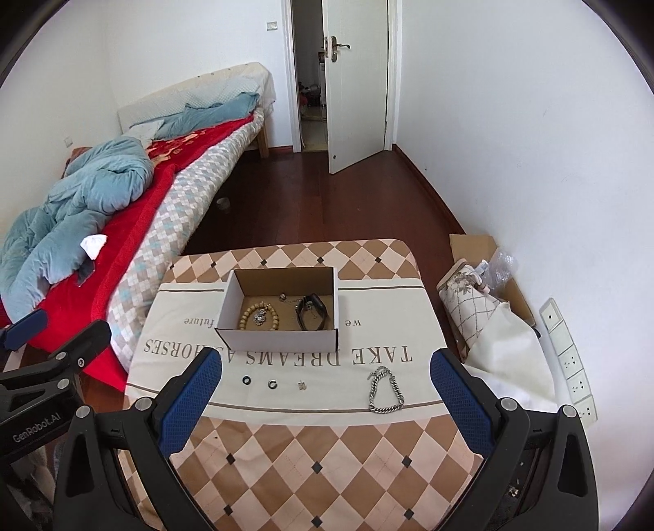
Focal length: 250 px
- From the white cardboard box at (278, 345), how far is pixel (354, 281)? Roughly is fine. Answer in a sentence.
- It's about 197mm.
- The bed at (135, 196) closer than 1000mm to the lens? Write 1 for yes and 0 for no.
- 1
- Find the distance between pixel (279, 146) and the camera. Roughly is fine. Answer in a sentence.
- The depth is 2123mm.
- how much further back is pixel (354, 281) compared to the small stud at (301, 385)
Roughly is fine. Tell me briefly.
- 135mm, approximately.
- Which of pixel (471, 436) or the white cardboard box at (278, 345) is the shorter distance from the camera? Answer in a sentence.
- Pixel (471, 436) is nearer the lens.
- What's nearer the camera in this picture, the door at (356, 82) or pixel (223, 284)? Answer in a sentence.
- The nearer one is pixel (223, 284).
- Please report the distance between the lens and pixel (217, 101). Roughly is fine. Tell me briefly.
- Somewhere near 1595mm.
